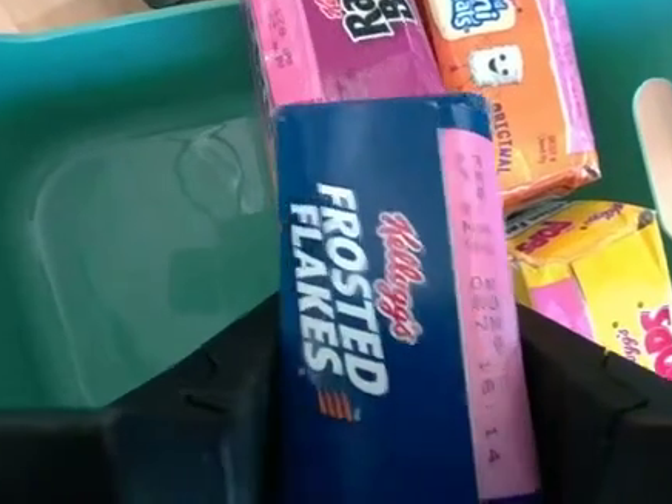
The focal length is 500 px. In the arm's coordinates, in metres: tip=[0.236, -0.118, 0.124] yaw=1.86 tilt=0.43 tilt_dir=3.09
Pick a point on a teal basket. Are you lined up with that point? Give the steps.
Teal basket: at (117, 242)
Spot straight below the gripper: (392, 308)
Offset right in the picture ~ -0.095 m
Offset up in the picture ~ 0.015 m
Picture right, in the arm's axes = (cos(yaw), sin(yaw)) = (cos(1.86), sin(1.86)) = (-0.285, 0.958)
Picture up, in the arm's axes = (-sin(yaw), cos(yaw)) = (-0.958, -0.285)
Move = offset right * picture right + offset up * picture up = -0.095 * (-0.285, 0.958) + 0.015 * (-0.958, -0.285) = (0.013, -0.095) m
New position = tip + move = (0.236, -0.118) + (0.013, -0.095) = (0.249, -0.213) m
Length of the move = sqrt(0.013**2 + (-0.095)**2) = 0.096 m
Lined up (within 0.02 m)? 0.096 >= 0.02, so no
